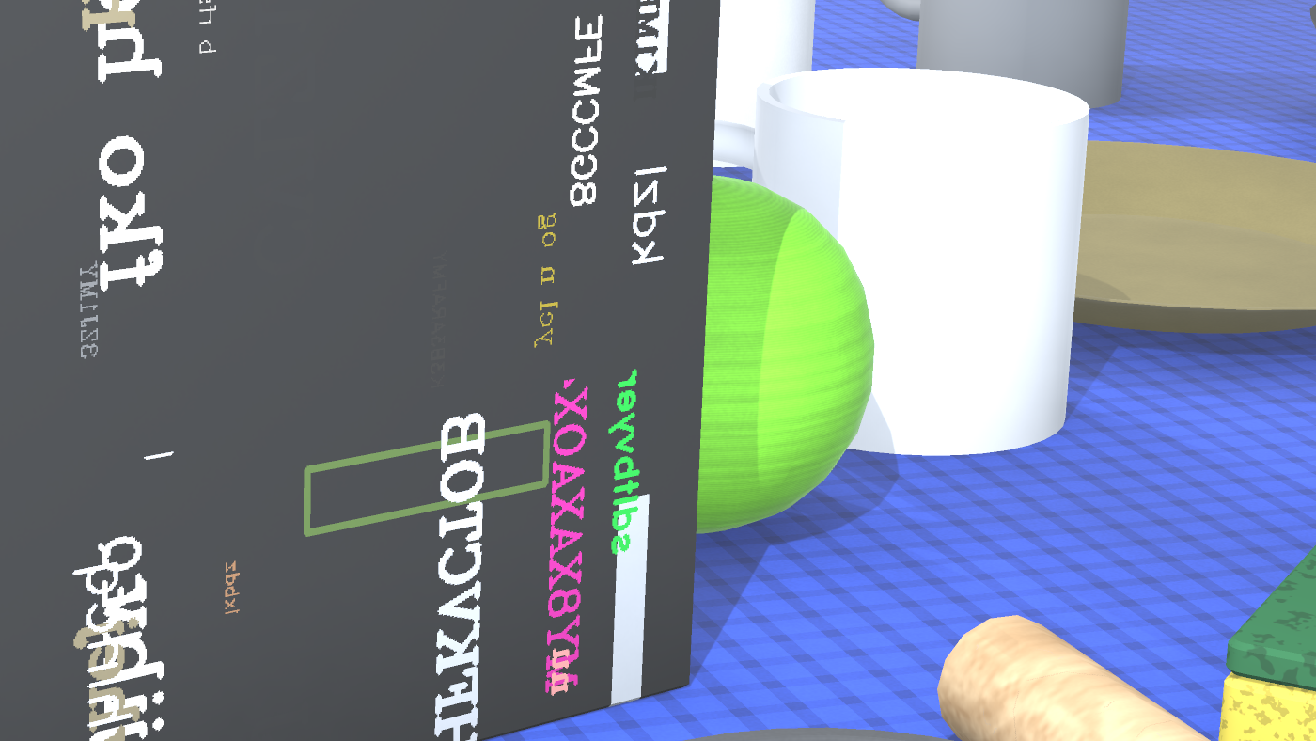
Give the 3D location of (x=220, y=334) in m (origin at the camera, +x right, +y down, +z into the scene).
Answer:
(-0.070, -0.006, 0.499)

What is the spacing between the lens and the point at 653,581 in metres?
0.572

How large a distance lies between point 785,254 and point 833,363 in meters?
0.024

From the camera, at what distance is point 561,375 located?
1.793 feet

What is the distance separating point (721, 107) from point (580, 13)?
49.6cm

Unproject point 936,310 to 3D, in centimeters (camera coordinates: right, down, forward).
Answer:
(6.4, -1.4, 72.2)

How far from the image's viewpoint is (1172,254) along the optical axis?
919 millimetres

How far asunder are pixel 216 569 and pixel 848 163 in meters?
0.251

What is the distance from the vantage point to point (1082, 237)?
3.070ft

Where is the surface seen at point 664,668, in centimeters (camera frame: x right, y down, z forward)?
(0.1, 5.5, 57.9)

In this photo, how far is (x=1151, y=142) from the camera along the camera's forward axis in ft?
3.605

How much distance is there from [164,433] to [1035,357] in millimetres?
293

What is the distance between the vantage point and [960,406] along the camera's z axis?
729 mm

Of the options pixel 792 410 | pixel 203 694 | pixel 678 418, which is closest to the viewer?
pixel 203 694

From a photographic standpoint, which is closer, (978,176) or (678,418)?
(678,418)

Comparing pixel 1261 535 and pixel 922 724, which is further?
pixel 1261 535

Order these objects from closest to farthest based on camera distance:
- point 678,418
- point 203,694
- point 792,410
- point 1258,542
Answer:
point 203,694, point 678,418, point 792,410, point 1258,542

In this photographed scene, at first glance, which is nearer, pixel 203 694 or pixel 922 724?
pixel 203 694

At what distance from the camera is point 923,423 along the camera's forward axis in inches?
28.71

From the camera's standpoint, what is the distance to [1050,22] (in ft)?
3.735

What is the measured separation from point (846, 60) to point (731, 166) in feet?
0.702

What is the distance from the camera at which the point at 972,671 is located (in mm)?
545
